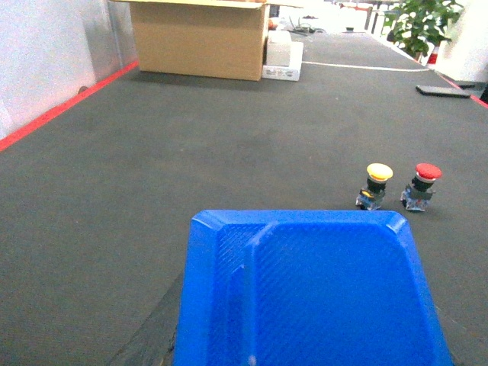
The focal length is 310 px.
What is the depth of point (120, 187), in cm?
56.3
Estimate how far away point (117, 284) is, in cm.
39.6
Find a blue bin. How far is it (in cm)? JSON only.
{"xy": [287, 287], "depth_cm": 6.8}
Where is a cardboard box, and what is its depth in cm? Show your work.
Position in the image: (278, 49)
Endpoints: (267, 47), (291, 48)
Apparent span = sqrt((291 - 267)**2 + (48 - 47)**2) = 24 px
Real span ~ 8.5 cm
Distance from the camera = focal length * real span / apparent span = 310 * 8.5 / 24 = 109.8 cm
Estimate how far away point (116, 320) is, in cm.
35.7
